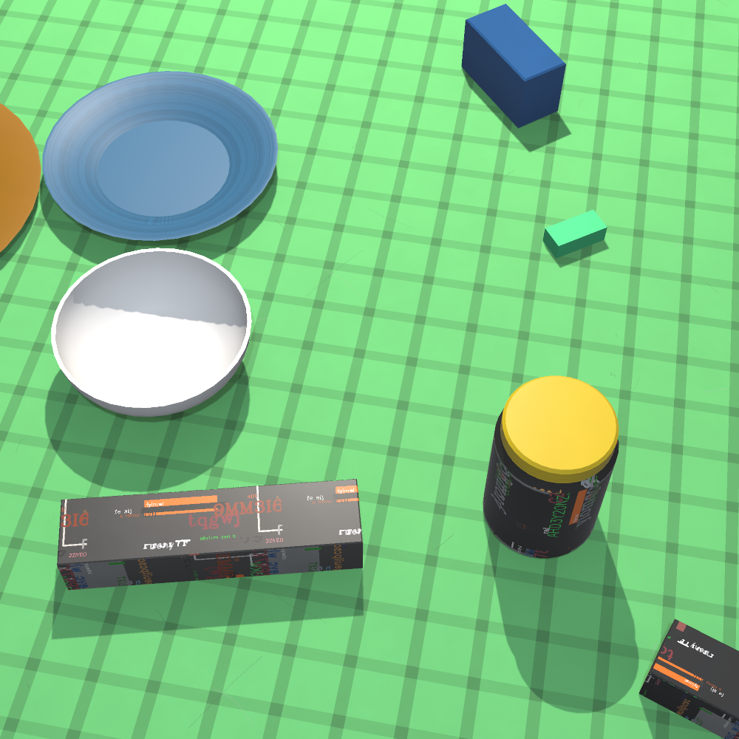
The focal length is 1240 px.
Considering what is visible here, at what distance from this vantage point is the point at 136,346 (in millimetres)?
934

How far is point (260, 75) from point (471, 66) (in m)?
0.19

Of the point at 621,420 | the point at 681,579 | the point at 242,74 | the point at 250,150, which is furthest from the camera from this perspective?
the point at 242,74

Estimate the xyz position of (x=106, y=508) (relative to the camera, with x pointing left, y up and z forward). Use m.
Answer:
(0.173, -0.092, 0.816)

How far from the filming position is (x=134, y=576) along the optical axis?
81.7cm

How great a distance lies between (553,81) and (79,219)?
40.9 cm

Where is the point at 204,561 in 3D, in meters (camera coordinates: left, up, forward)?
(0.107, -0.125, 0.807)

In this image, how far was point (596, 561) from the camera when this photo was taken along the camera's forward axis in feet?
2.76

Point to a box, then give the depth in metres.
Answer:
(210, 534), 0.806 metres

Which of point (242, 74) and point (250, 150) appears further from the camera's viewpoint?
point (242, 74)

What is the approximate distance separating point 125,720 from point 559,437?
32.3 cm

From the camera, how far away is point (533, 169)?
1046 millimetres

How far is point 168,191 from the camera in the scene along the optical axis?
1024 mm

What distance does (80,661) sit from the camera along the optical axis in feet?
2.62

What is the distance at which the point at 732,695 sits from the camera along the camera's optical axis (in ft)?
2.46

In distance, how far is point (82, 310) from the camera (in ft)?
3.03

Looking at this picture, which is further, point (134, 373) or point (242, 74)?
point (242, 74)

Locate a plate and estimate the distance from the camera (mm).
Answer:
(159, 155), 1047 mm

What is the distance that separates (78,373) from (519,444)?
334 mm
